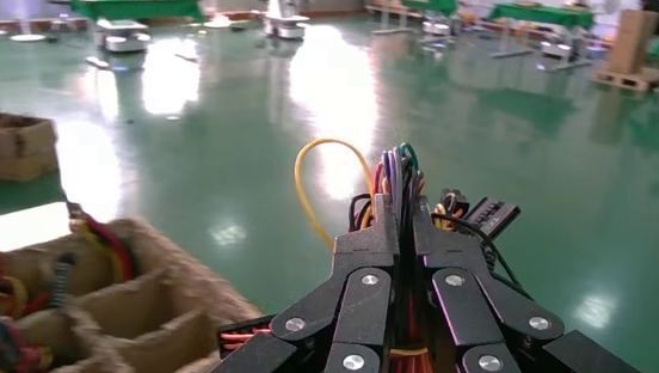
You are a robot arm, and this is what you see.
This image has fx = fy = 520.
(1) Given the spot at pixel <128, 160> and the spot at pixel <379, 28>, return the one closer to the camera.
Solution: The spot at pixel <128, 160>.
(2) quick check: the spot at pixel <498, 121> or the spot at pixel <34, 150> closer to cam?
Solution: The spot at pixel <34, 150>.
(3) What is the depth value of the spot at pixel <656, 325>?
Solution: About 6.9ft.
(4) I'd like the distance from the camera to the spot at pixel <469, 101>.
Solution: About 17.7ft.
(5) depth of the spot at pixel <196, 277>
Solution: About 1.7ft.
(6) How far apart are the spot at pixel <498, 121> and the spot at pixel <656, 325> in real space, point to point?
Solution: About 9.6ft.
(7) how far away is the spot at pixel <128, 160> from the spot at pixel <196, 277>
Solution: About 10.4ft.
